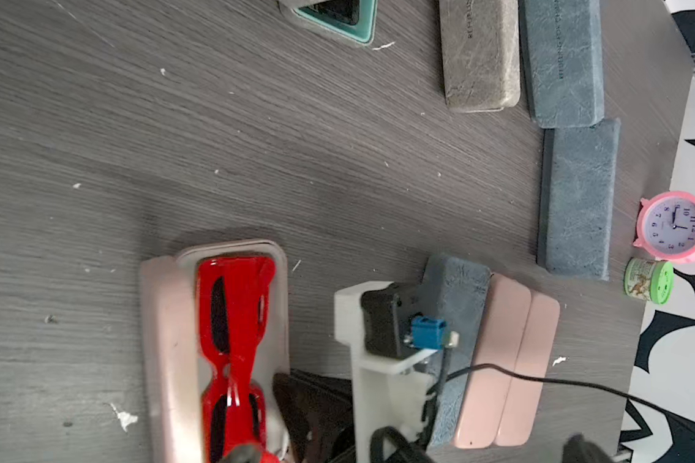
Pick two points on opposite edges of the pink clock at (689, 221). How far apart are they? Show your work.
Physical size ≈ 10.0 cm
Edges: (681, 263), (694, 197)
Apparent size = √((694 − 681)² + (263 − 197)²) = 67 px
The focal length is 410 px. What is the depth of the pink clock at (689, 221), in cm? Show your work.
Depth = focal length × physical size / apparent size = 410 × 10.0 / 67 = 61.2 cm
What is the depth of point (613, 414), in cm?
69.7
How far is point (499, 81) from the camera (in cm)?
31.2
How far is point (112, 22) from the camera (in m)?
0.212
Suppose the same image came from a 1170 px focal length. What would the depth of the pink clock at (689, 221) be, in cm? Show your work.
Depth = focal length × physical size / apparent size = 1170 × 10.0 / 67 = 174.6 cm
